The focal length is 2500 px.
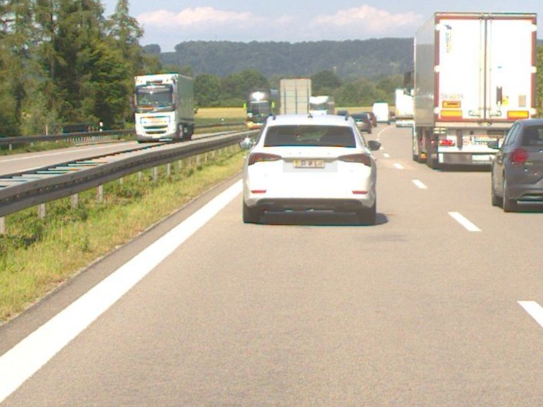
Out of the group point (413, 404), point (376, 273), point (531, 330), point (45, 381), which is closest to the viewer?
point (413, 404)

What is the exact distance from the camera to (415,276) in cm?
2181

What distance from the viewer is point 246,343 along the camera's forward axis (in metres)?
15.9

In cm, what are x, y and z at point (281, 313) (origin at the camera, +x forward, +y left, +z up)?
(1802, -7, -78)

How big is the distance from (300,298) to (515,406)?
6.99 meters

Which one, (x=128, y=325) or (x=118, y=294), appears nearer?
(x=128, y=325)

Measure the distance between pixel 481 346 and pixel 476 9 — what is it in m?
47.1

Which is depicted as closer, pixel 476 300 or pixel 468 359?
pixel 468 359

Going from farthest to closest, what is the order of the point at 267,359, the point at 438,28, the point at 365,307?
the point at 438,28 → the point at 365,307 → the point at 267,359

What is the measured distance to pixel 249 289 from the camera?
66.4 feet

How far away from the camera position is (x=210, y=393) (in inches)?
518

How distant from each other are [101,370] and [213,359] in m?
0.88

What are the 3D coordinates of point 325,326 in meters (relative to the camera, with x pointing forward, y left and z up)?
(17.17, -0.37, -0.84)

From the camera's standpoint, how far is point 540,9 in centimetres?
6238

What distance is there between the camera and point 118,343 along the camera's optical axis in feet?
51.8

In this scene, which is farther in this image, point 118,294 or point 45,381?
point 118,294

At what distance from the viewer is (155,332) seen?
16502mm

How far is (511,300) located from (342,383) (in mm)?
5826

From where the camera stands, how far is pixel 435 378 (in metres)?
13.9

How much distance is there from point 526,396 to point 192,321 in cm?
453

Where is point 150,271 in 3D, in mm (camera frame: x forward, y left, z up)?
(22323, 1074, -602)

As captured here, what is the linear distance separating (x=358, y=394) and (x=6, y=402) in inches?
73.3

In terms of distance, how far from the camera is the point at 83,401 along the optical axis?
12649 mm
